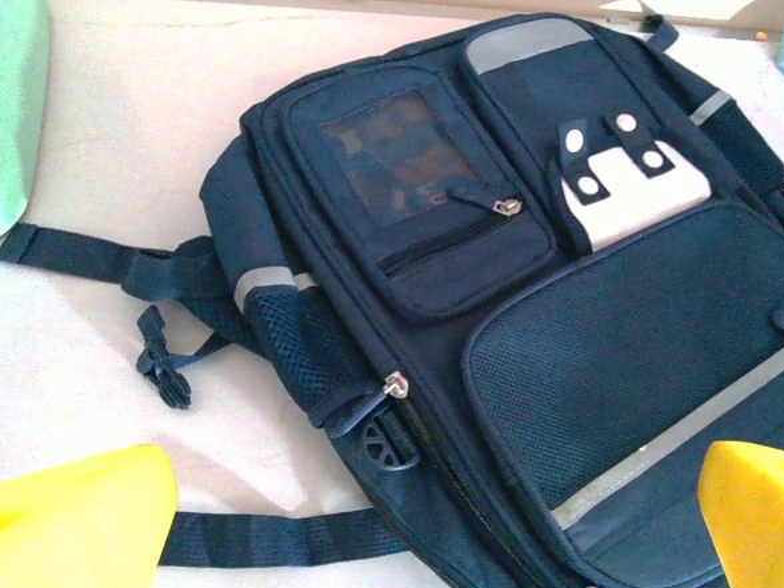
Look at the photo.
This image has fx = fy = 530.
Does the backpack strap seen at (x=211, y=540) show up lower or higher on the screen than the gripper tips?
lower
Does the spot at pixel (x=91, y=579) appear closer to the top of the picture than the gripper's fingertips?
nope
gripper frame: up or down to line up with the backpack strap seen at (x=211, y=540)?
down
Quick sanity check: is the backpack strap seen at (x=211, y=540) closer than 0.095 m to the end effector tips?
nope
